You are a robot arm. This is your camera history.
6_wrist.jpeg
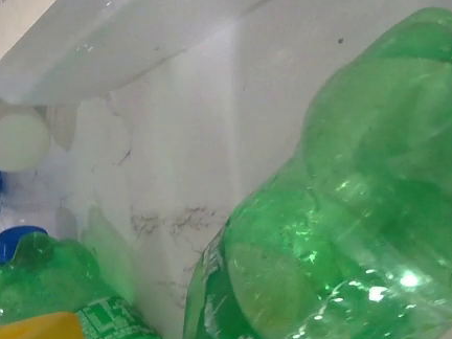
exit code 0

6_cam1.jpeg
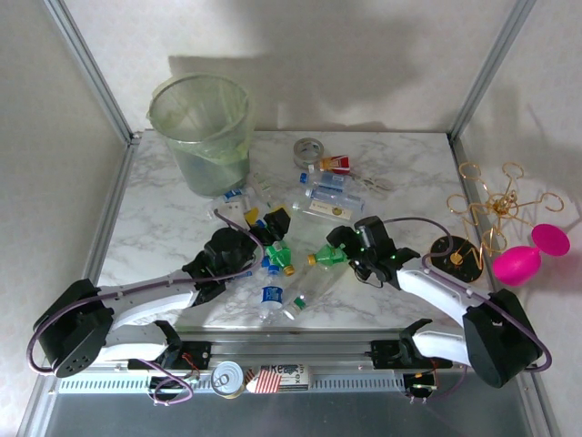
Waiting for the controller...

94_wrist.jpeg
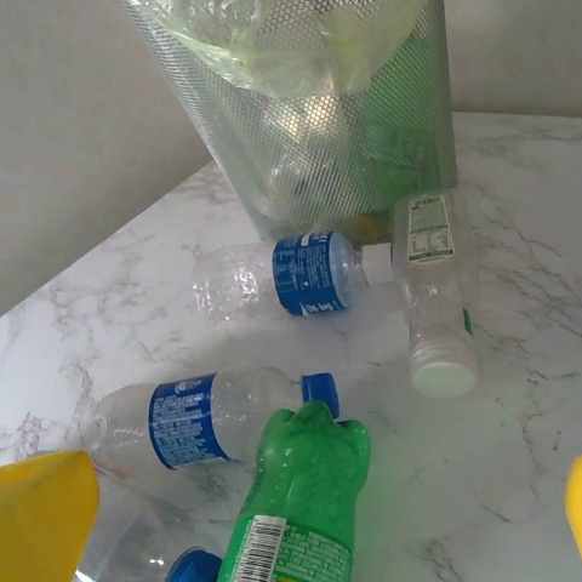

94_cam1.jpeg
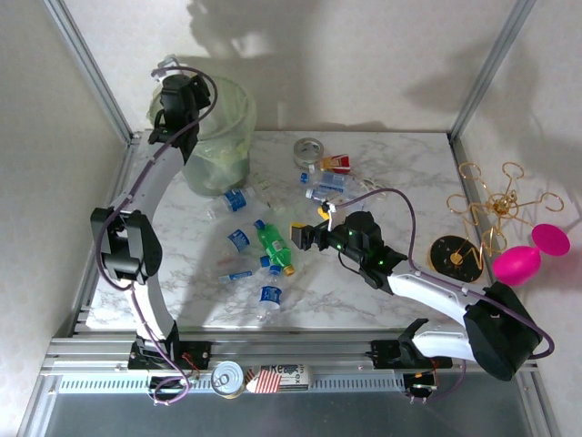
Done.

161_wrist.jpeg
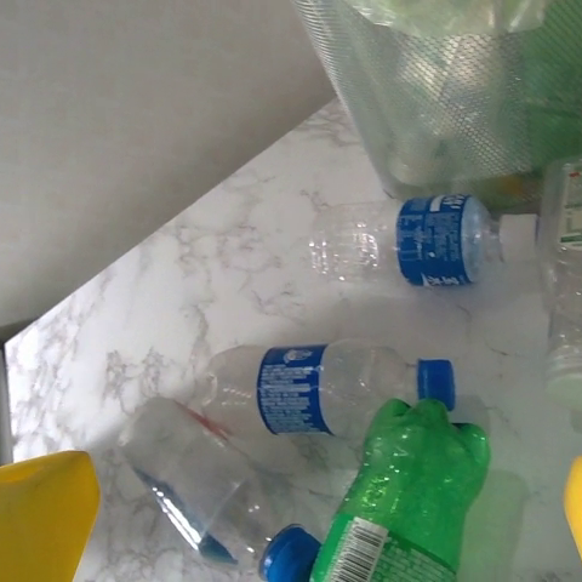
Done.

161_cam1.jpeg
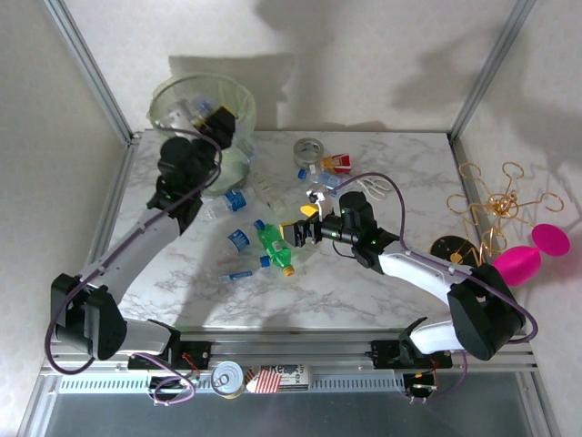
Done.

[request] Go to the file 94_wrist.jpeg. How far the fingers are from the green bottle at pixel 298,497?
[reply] approx. 145 millimetres
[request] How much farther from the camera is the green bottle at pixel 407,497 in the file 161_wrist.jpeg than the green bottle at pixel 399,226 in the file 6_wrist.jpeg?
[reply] 133 millimetres
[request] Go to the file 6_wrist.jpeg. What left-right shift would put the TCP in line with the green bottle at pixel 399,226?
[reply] 21 millimetres to the right
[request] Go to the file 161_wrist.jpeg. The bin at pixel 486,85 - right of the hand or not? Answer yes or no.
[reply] yes
